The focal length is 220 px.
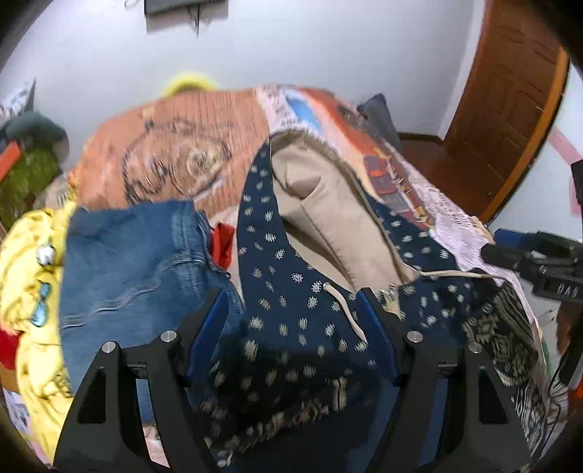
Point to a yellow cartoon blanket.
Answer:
(28, 273)

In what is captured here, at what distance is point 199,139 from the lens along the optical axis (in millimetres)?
393

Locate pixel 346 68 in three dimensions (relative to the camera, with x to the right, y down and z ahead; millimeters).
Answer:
(329, -1017, 1053)

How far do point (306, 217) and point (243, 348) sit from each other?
0.446ft

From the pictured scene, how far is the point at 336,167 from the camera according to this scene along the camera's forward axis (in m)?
0.319

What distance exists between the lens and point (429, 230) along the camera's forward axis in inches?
11.72

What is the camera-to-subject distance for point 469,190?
4.344ft

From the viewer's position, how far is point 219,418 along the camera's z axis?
10.5 centimetres

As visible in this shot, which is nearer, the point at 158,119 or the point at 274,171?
the point at 274,171

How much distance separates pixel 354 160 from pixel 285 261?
296mm

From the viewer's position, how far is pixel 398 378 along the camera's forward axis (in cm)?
5.7

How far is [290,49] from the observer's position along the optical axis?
2.942 ft

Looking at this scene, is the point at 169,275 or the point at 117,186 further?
the point at 117,186

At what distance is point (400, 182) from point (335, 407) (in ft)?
1.375

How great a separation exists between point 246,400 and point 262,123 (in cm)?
46.9

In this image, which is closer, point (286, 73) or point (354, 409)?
point (354, 409)

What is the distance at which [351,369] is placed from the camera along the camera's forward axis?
166mm

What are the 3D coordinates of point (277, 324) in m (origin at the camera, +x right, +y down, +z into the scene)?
(-0.012, 0.067, 0.159)
